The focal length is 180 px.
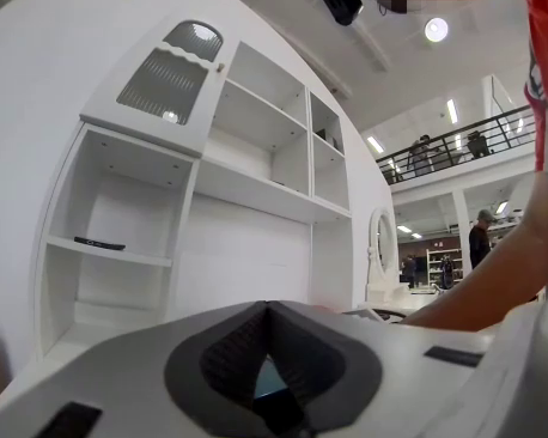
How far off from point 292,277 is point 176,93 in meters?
0.822

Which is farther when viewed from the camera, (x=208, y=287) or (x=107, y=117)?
(x=208, y=287)

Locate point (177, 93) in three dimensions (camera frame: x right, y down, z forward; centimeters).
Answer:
(-23.3, -31.6, 35.7)

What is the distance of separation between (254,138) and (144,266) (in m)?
0.661

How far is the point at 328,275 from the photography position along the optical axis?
32.38 inches

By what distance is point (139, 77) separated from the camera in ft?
0.964

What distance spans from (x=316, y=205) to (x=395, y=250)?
1.763m

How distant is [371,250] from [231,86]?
1.446 meters

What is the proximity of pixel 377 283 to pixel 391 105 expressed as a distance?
4792mm

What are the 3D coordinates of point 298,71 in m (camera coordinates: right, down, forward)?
(0.228, -1.197, 1.227)

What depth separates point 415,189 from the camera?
3.293m

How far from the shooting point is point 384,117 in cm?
402.4

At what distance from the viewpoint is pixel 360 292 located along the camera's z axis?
1.222 metres

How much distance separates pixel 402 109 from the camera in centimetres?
385.8

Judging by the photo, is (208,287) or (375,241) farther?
(375,241)

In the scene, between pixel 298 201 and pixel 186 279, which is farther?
pixel 298 201

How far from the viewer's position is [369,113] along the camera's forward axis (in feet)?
13.715

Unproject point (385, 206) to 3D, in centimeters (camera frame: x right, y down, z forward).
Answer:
(125.6, -13.7, 188.9)

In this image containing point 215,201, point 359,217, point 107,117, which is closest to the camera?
point 107,117

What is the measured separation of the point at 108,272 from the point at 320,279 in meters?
0.851

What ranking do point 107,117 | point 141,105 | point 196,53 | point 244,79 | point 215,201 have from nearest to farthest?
point 107,117
point 141,105
point 196,53
point 215,201
point 244,79

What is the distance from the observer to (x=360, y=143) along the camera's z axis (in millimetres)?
1735

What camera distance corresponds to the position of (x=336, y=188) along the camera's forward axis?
86.3 cm
